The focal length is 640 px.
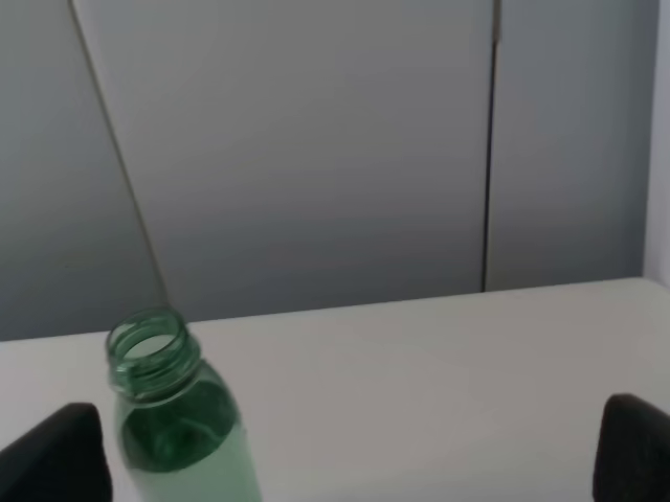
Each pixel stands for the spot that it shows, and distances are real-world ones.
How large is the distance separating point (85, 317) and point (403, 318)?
43.5 cm

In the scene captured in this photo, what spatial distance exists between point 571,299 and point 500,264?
0.167 meters

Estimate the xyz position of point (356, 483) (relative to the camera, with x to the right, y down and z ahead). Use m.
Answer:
(0.014, 0.172, 0.477)

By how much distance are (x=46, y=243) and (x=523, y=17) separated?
1.872 ft

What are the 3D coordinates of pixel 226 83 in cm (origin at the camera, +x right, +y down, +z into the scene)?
(-11.0, -16.8, 63.7)

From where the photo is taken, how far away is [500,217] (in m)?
0.731

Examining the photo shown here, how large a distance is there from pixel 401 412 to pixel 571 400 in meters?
0.136

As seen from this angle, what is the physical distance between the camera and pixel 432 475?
0.477 m

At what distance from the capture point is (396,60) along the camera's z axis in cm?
62.3

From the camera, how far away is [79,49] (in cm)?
61.6

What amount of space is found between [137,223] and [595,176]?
1.681 ft

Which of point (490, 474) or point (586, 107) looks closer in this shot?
point (490, 474)

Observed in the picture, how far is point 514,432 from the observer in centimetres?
49.9

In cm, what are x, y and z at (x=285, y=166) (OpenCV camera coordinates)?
(-5.6, -9.3, 69.1)

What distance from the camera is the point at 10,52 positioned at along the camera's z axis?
618 mm

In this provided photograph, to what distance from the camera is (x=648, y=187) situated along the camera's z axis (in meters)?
0.707

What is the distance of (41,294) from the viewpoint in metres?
0.790

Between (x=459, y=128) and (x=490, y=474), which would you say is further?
(x=459, y=128)

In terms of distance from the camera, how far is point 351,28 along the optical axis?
23.86 inches

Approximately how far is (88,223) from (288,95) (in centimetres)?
27.9
